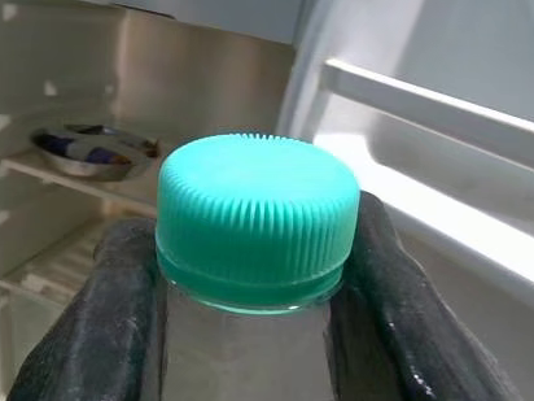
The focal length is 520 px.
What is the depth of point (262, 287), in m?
0.068
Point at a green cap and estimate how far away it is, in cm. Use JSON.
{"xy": [258, 210], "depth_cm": 6.5}
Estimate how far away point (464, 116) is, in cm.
21.0
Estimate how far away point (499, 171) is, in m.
0.215
